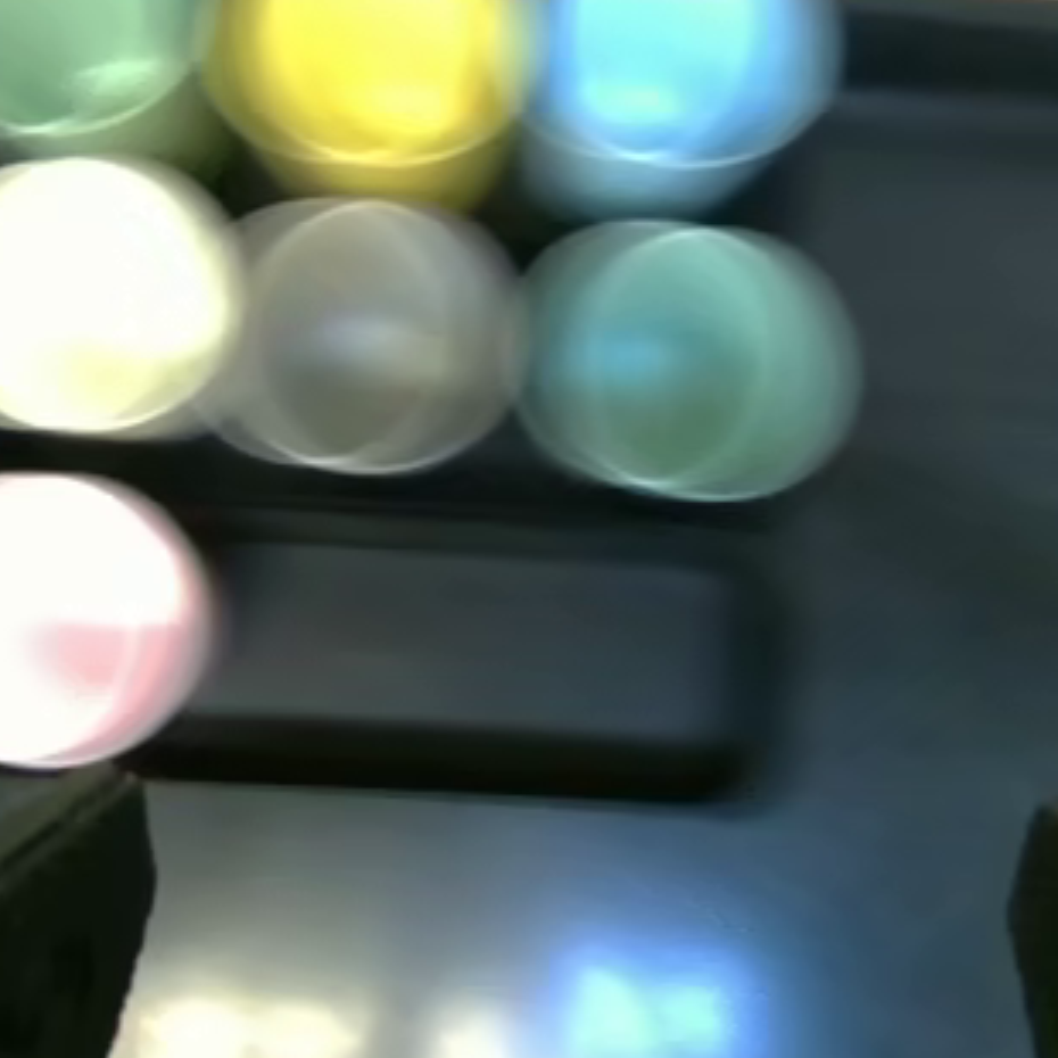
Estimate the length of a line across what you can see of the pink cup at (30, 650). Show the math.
True span ≈ 7.7 cm
Edge pixels: (17, 767), (50, 472)
Span in the image = √((50 − 17)² + (767 − 472)²) = 297 px
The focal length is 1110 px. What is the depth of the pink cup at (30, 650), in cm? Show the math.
Distance = focal length × true span / span in the image = 1110 × 7.7 / 297 = 28.8 cm
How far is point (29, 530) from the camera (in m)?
0.29
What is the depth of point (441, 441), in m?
0.30
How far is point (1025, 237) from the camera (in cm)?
41.1
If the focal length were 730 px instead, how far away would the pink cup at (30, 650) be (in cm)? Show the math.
Distance = focal length × true span / span in the image = 730 × 7.7 / 297 = 18.9 cm
